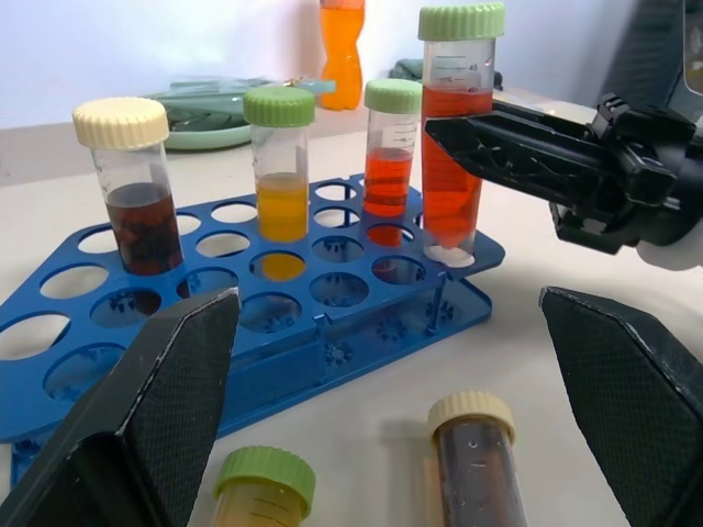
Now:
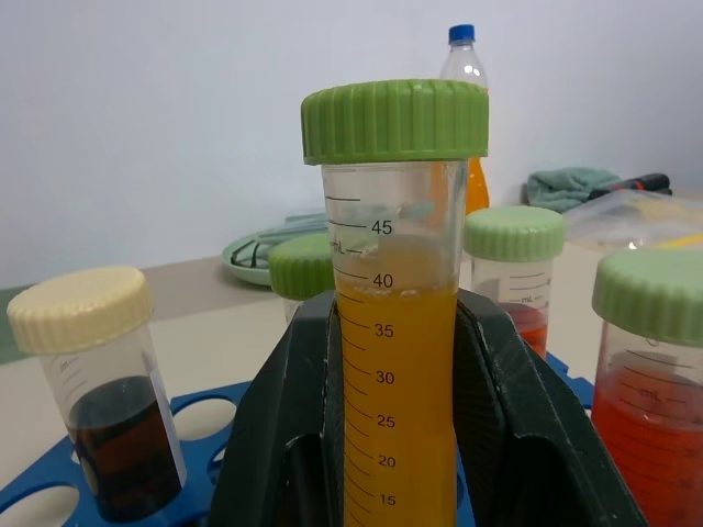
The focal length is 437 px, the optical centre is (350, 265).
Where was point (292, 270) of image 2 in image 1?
[262, 106]
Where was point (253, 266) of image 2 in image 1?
hidden
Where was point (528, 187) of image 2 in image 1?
[395, 73]
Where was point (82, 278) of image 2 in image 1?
[107, 101]
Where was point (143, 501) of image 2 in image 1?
[161, 262]
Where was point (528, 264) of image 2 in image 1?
[406, 115]
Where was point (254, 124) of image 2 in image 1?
out of view
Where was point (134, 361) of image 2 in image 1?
[156, 163]
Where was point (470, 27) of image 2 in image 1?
out of view
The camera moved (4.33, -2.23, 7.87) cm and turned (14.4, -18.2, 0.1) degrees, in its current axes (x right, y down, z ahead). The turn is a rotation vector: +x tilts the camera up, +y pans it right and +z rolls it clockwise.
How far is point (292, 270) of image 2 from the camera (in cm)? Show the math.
Same point in image 1: (262, 106)
Lens distortion: small
Corrected for the turn = (262, 106) rotated by (-14.4, 18.2, -0.1) degrees = (404, 224)
Shift in x = 404 - 292 = 112 px
Pixels from centre = 404 - 350 = 54 px
Depth = (focal length × move right - pixels from centre × move ahead) / shift = (437 × 4.33 - 54 × 7.87) / 112 = (1892.21 - 424.98) / 112 = 1467.23 / 112 = 13.1 cm
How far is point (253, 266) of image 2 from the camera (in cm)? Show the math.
Same point in image 1: hidden, so can't triangulate
Depth by eye ≈ 45.7 cm
